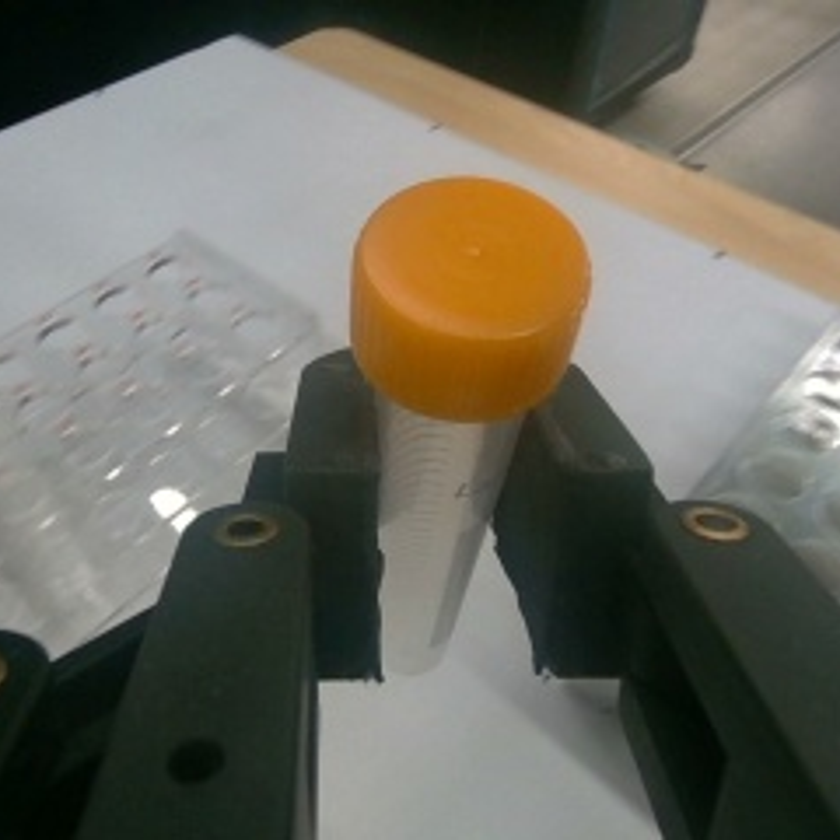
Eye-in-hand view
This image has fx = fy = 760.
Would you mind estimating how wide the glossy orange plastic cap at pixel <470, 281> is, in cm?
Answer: 1.8
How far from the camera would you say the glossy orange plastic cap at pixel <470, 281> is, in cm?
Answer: 5.9
